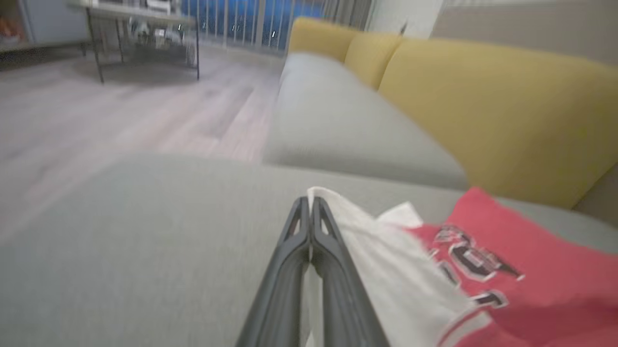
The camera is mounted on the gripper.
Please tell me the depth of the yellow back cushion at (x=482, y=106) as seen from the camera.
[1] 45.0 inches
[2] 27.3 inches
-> [2] 27.3 inches
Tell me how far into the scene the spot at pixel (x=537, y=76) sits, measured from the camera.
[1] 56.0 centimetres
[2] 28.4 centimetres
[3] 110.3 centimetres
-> [1] 56.0 centimetres
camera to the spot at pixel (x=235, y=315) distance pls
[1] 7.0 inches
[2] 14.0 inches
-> [1] 7.0 inches
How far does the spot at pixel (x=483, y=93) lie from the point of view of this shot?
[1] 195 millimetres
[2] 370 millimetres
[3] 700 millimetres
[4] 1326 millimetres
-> [3] 700 millimetres
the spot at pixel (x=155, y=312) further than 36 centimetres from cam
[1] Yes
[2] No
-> [2] No
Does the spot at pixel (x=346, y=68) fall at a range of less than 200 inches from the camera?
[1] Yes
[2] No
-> [1] Yes
